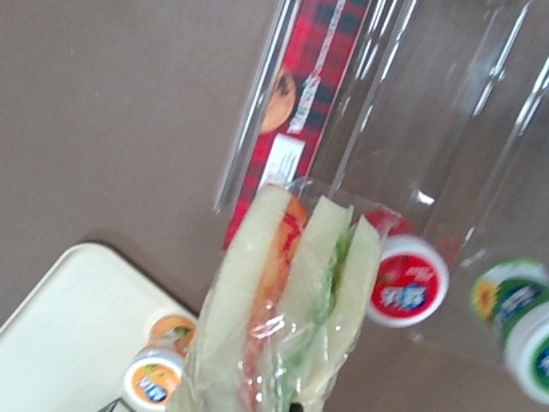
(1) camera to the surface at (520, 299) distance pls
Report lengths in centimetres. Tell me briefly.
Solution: From the lens, the surface at (520, 299) is about 28.3 cm away.
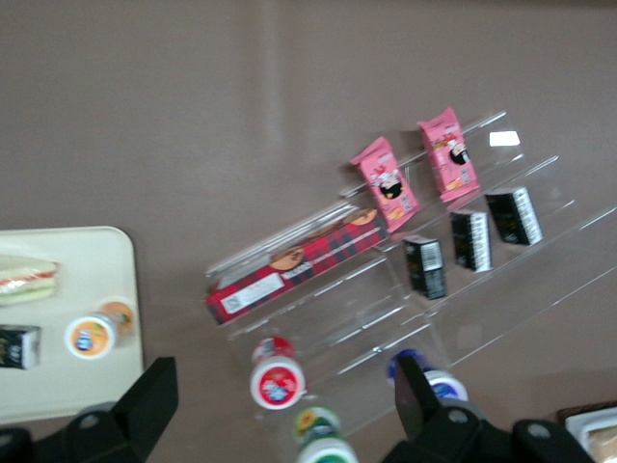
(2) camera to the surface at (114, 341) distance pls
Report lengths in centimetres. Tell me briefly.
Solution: From the lens, the surface at (114, 341) is about 46.0 cm away.
